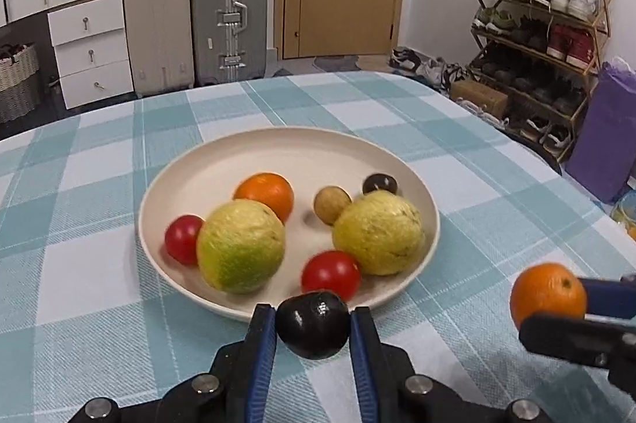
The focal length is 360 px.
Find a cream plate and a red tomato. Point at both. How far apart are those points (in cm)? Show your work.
Cream plate: at (314, 157), depth ≈ 34.9 cm
Red tomato: at (333, 269), depth ≈ 20.6 cm
Gap in the image plane ≈ 9.3 cm
Depth gap = 34.9 − 20.6 = 14.3 cm
Distance = √(gap in the image plane² + depth gap²) = √(9.3² + 14.3²) = 17.1 cm
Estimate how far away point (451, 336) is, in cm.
21.5
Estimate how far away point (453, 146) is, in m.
0.416
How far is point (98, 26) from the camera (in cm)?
129.5
